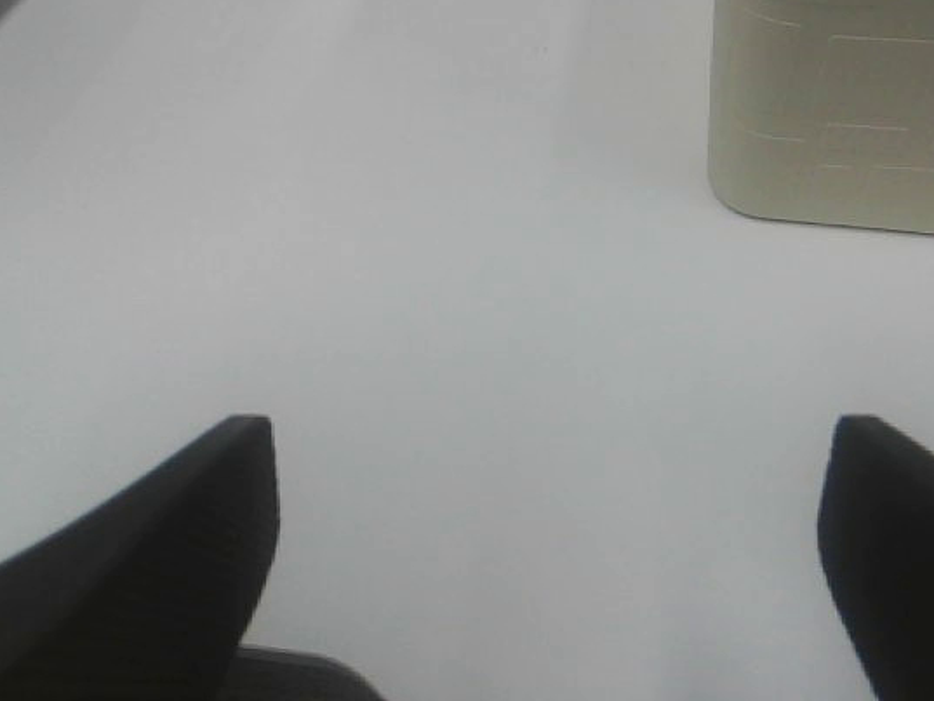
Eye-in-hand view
What translation, sideways and vertical only, points the jaws at the beige bin located at (898, 75), in millimeters? 153 right, 10 up
how far till the fingertips are even with the beige bin located at (898, 75)
In millimeters, please. Digits only. 269
